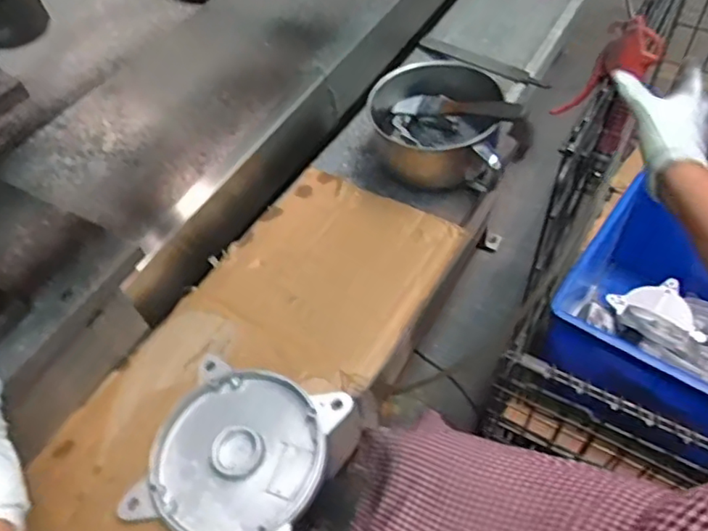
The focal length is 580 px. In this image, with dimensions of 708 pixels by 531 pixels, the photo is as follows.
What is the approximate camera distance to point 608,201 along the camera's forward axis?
151.9cm

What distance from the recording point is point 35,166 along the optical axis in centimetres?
65.0

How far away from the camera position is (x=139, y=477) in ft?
1.621

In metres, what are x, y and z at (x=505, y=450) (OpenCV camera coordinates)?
(0.170, 0.207, 0.638)

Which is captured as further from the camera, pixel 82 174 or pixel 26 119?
pixel 26 119

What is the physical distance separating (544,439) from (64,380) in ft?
2.669

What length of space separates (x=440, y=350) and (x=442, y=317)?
0.290 ft

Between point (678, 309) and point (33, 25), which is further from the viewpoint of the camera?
point (678, 309)

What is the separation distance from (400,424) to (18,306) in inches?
38.54

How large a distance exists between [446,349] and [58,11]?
105.5 cm

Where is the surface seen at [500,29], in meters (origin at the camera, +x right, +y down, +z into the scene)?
(0.261, -0.420, 1.014)

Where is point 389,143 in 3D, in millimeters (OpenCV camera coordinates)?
(38, -128, 609)

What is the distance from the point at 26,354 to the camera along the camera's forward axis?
18.33 inches

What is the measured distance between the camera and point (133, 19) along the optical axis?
103.6 centimetres

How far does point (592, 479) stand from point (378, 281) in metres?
0.285

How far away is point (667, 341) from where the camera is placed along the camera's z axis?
1038 millimetres

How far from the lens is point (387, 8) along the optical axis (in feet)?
2.603

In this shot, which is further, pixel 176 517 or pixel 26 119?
pixel 26 119

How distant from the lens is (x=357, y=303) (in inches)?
22.35

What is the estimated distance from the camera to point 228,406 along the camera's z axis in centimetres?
51.4

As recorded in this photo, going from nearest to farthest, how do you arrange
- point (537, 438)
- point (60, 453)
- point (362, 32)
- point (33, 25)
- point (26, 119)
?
1. point (33, 25)
2. point (60, 453)
3. point (362, 32)
4. point (26, 119)
5. point (537, 438)

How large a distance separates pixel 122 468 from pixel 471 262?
1178mm

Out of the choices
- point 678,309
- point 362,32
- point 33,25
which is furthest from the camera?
point 678,309
